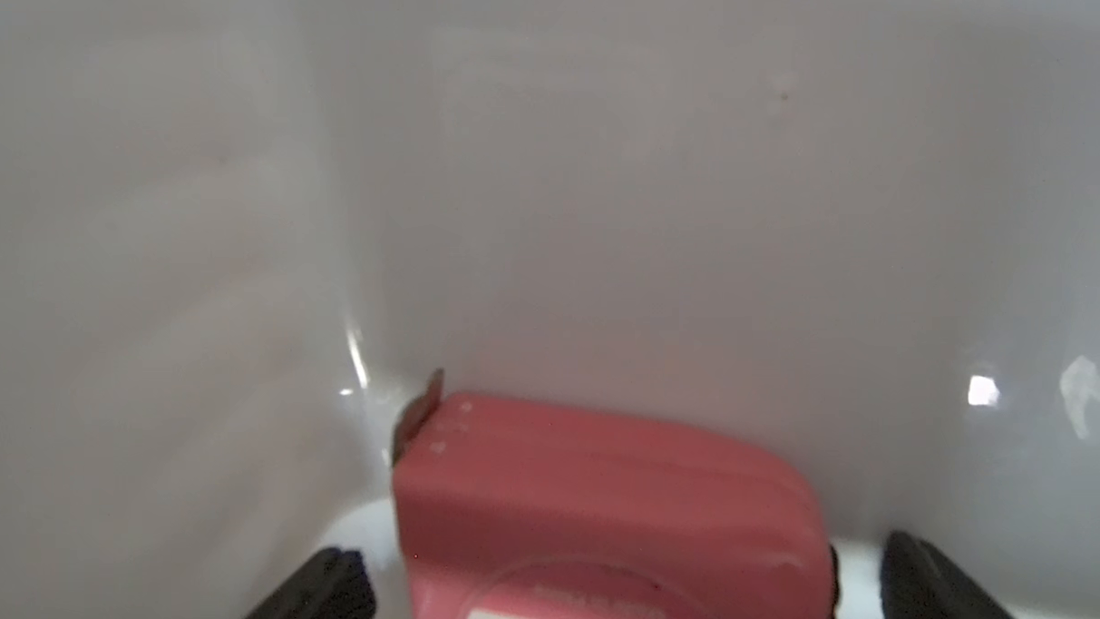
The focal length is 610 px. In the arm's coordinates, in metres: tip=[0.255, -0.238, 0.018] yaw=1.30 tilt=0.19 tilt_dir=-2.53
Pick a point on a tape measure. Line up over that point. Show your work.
Tape measure: pixel (604, 556)
Spot straight below the gripper: (626, 576)
Error right in the image: about -0.001 m
Error up in the image: about 0.016 m
Image right, in the arm's axes = (cos(yaw), sin(yaw)) = (cos(1.30), sin(1.30)) = (0.267, 0.964)
Image up, in the arm's axes = (-sin(yaw), cos(yaw)) = (-0.964, 0.267)
Move = error right * image right + error up * image up = -0.001 * (0.267, 0.964) + 0.016 * (-0.964, 0.267) = (-0.016, 0.003) m
Target = tip + move = (0.255, -0.238) + (-0.016, 0.003) = (0.239, -0.235) m
Length of the move = sqrt((-0.016)^2 + 0.003^2) = 0.016 m
Lined up before moving (within 0.02 m)? 0.016 < 0.02, so yes
